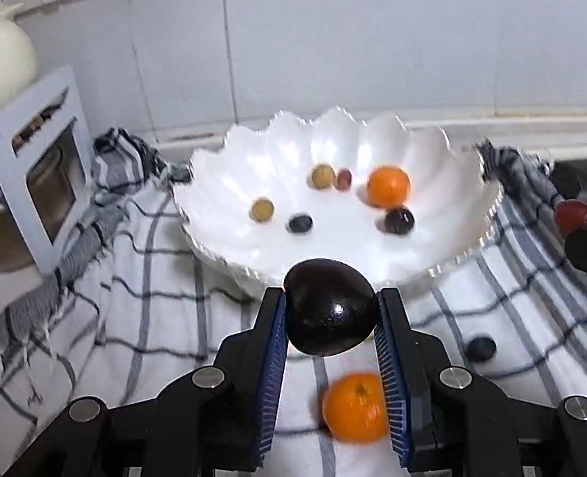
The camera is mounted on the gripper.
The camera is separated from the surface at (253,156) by 445 millimeters.
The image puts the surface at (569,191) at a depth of 352 millimeters.
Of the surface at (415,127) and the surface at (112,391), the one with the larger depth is the surface at (415,127).
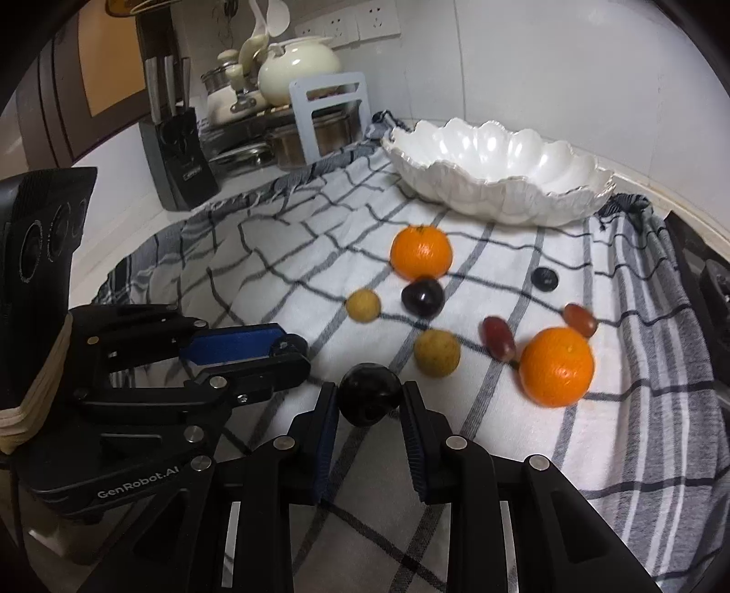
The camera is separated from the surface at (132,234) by 476 millimeters.
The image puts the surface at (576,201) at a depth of 178 millimeters.
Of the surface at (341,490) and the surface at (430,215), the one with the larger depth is the surface at (430,215).
